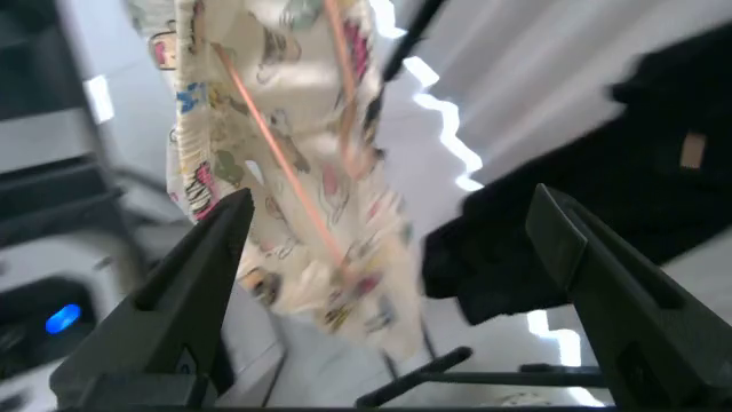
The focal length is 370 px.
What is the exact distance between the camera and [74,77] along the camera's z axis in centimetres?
35.9

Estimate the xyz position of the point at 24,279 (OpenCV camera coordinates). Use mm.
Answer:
(-291, 64, 312)

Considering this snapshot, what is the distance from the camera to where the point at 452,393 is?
1.125 m

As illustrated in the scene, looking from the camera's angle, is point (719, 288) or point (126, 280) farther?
point (719, 288)

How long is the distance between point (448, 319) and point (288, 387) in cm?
54.1

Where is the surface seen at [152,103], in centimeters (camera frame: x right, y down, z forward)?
(-64.4, -31.2, 111.9)

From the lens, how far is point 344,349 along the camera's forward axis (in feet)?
3.518

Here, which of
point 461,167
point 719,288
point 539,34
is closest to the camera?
point 719,288

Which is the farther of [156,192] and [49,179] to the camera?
[156,192]

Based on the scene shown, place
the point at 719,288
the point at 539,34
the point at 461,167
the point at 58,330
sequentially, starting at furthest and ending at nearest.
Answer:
the point at 461,167
the point at 539,34
the point at 719,288
the point at 58,330

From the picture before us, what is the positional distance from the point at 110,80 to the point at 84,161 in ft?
3.151

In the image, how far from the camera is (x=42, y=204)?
33.7cm

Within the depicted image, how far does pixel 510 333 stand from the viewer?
4.083 ft

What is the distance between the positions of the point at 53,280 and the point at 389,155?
3.704 feet

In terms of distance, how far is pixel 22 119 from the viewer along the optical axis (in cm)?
33.4

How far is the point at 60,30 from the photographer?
36.9 centimetres

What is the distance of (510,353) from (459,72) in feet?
3.457

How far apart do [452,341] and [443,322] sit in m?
0.066

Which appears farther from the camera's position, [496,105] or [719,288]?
[496,105]

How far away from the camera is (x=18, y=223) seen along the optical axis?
0.328 m

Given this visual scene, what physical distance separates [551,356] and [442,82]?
1.105 meters

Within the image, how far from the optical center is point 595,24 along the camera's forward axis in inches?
39.13

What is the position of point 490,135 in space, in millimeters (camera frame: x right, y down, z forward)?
(487, -270, 1423)
